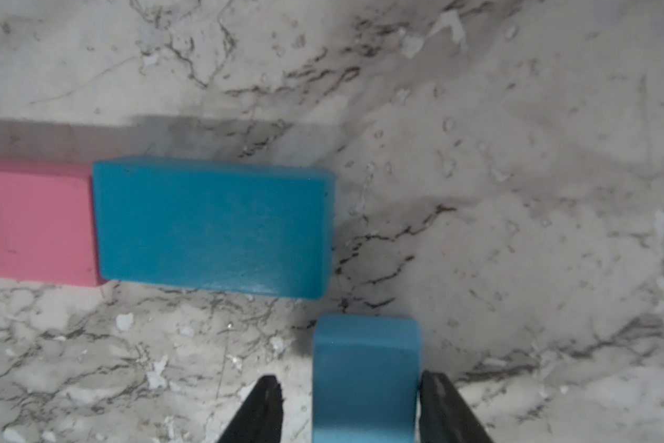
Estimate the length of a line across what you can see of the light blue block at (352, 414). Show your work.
Physical size ≈ 2.7 cm
Edges: (312, 414), (416, 415)
Size in the image = sqrt((416 - 312)^2 + (415 - 414)^2) = 104 px
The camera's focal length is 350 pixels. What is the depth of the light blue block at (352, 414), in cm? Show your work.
Distance from the camera = focal length * physical size / size in the image = 350 * 2.7 / 104 = 9.1 cm
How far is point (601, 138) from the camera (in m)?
0.090
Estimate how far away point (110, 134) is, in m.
0.101
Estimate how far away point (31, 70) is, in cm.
10.0
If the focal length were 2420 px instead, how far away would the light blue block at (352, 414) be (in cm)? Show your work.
Distance from the camera = focal length * physical size / size in the image = 2420 * 2.7 / 104 = 62.8 cm
